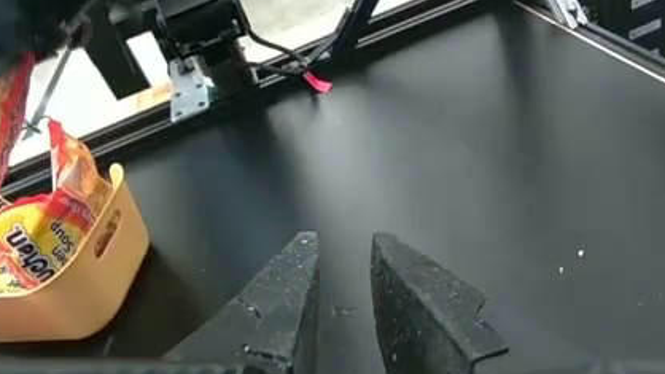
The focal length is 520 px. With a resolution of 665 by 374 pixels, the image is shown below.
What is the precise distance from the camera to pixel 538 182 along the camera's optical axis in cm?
40.1

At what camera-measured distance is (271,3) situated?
3091mm

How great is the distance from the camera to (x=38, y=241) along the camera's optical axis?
0.336 metres

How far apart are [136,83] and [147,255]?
0.622 metres

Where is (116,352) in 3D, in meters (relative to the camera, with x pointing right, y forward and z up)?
(-0.165, 0.388, -0.127)

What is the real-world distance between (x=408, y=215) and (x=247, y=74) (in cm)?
30.8

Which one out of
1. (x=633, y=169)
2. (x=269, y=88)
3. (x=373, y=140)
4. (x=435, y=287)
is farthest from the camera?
(x=269, y=88)

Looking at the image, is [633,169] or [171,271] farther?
[171,271]

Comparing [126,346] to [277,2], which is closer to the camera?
[126,346]

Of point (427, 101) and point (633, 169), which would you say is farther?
point (427, 101)

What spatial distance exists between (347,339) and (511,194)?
16.6cm

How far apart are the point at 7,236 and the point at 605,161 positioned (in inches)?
16.91

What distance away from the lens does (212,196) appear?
500 millimetres

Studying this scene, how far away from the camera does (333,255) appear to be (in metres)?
0.402

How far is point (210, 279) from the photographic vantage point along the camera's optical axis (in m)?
0.419

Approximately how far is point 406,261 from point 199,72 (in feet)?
2.096

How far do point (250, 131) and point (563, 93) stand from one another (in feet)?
1.033

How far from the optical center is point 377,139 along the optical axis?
1.625 feet

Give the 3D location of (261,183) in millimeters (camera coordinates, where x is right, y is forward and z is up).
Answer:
(-69, 494, 3)

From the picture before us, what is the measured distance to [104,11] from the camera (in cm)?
90.0

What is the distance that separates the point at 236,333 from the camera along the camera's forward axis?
0.210 feet

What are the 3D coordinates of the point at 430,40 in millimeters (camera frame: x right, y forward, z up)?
(114, 604, 172)

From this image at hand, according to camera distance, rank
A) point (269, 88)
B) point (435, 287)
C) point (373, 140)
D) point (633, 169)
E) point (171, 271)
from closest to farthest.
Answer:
point (435, 287), point (633, 169), point (171, 271), point (373, 140), point (269, 88)
